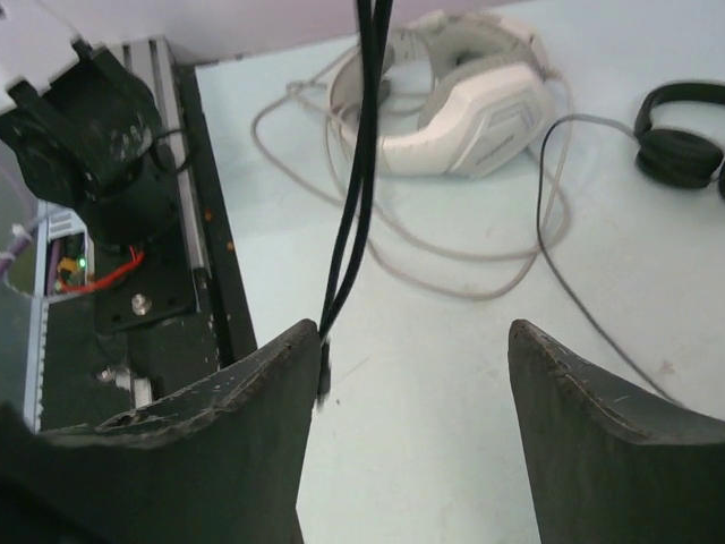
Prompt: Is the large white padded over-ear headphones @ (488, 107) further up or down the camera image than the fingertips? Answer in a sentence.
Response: The large white padded over-ear headphones @ (488, 107) is further up in the camera image.

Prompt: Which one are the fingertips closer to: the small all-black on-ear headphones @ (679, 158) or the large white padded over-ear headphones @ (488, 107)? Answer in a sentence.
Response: Between the large white padded over-ear headphones @ (488, 107) and the small all-black on-ear headphones @ (679, 158), the end-of-arm tool is nearest to the large white padded over-ear headphones.

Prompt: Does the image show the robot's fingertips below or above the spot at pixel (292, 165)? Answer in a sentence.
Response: The robot's fingertips appear below the spot at pixel (292, 165) in the image.

